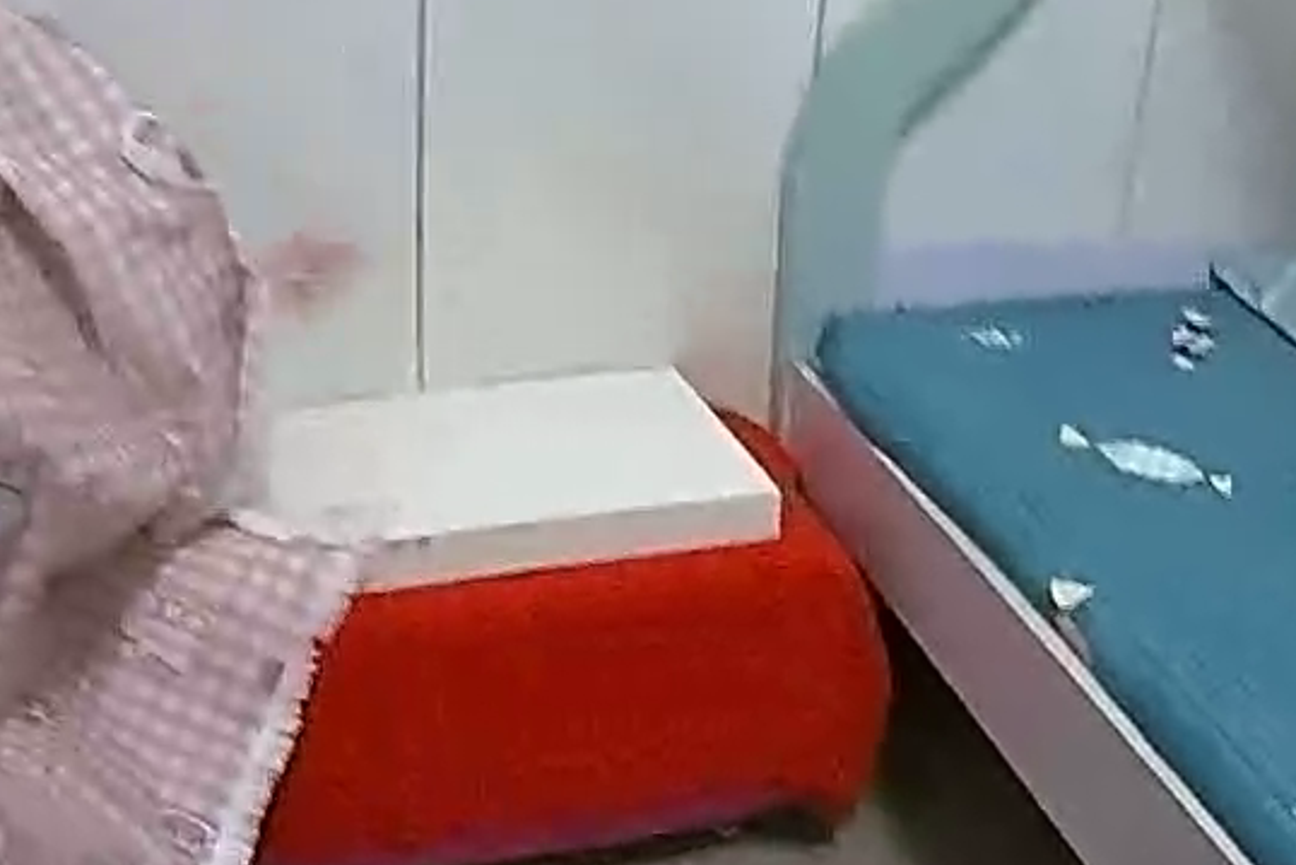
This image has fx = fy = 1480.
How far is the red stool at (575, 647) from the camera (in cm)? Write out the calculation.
Real size ~ 50.0 cm
Endpoints: (317, 681), (874, 609)
Size in the image = sqrt((874 - 317)**2 + (681 - 609)**2) = 562 px
Distance from the camera = focal length * real size / size in the image = 1480 * 50.0 / 562 = 131.7 cm
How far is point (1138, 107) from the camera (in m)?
1.55
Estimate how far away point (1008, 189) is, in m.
1.55
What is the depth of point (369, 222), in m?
1.37
